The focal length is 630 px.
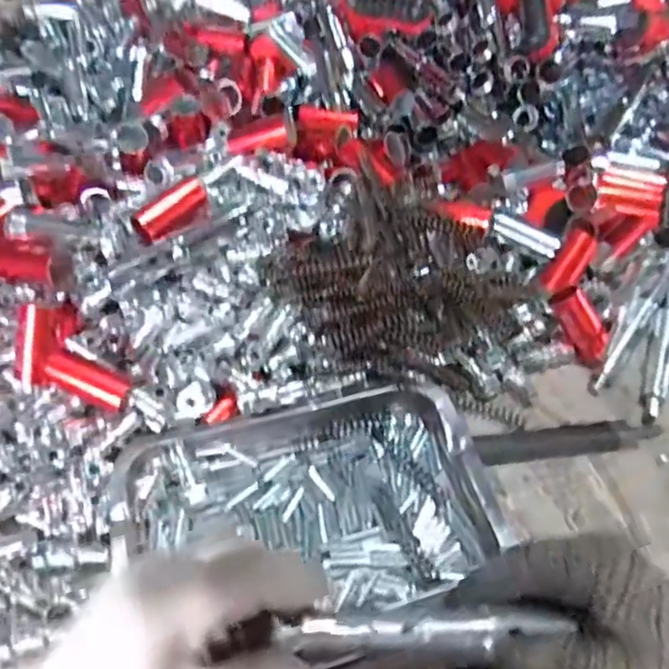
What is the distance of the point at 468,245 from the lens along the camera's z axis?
1.827 feet

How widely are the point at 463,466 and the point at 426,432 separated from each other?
0.043m

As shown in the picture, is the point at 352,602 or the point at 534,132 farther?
the point at 534,132

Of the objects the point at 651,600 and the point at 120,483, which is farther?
the point at 120,483

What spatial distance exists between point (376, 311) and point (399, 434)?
10.2cm

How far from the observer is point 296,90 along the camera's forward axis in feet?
2.383

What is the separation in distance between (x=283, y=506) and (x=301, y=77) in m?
0.504

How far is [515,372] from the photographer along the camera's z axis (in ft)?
1.706

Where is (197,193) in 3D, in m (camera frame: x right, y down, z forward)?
(-0.116, -0.118, 0.529)

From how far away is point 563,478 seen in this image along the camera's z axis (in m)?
0.468

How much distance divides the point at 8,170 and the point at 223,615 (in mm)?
494

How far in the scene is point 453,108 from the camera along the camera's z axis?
2.441 feet

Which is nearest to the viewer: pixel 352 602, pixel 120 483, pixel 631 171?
pixel 352 602

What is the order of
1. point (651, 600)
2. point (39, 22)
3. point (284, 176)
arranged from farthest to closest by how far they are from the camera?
point (39, 22), point (284, 176), point (651, 600)

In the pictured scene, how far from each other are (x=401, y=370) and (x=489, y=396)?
78 mm

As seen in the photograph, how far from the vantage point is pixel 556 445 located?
1.629ft

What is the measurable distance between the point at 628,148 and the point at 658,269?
8.23 inches

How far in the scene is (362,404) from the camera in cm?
50.2

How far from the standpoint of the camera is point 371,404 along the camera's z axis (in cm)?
50.1

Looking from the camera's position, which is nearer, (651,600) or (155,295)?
(651,600)

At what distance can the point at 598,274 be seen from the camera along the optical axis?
610 millimetres

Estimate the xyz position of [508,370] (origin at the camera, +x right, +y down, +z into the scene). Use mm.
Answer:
(144, 30, 520)

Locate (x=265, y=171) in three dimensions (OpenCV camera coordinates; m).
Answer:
(-0.064, -0.150, 0.580)
